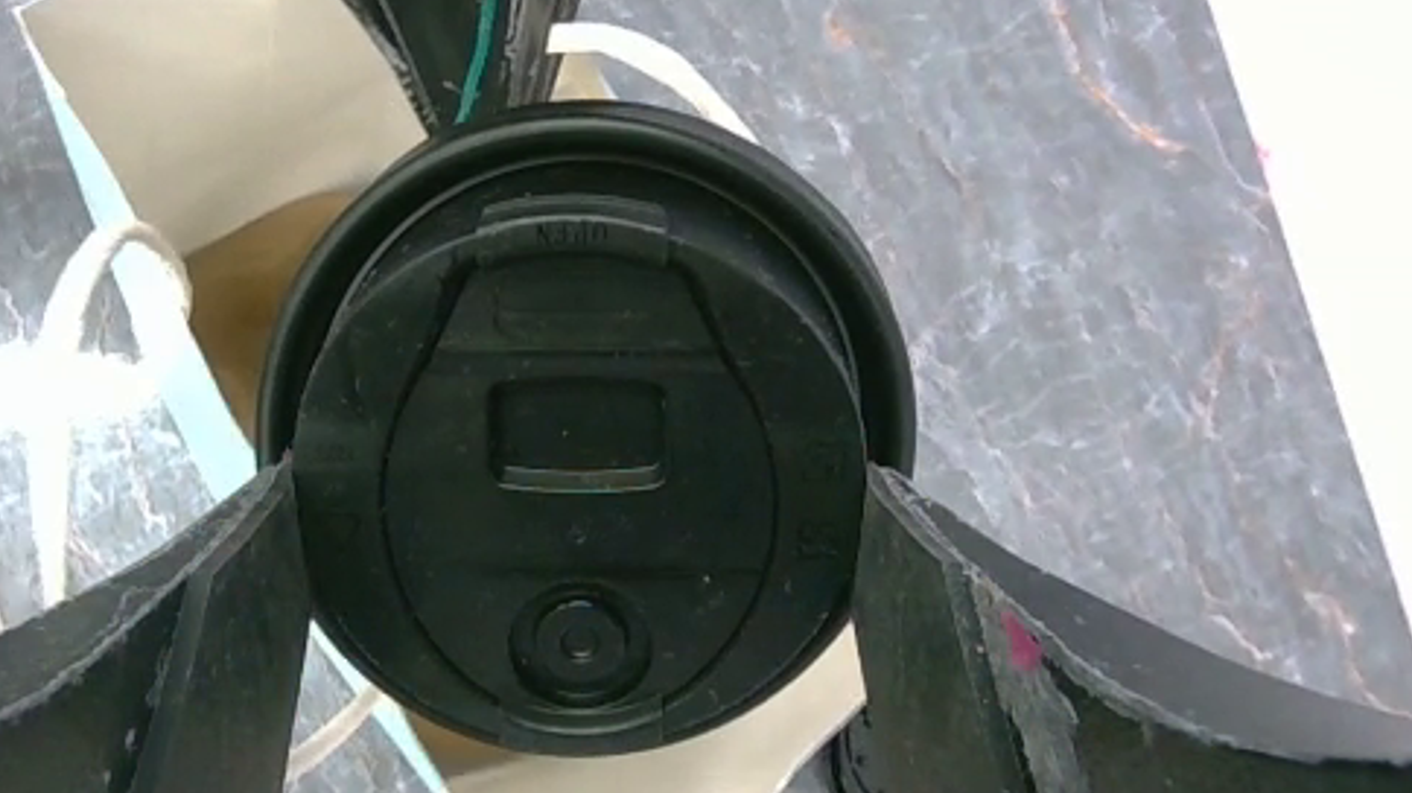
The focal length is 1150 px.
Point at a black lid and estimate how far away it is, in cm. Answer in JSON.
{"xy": [587, 368], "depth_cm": 13.2}
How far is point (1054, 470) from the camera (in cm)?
57.4
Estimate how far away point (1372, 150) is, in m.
0.621
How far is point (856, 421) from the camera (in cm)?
13.5
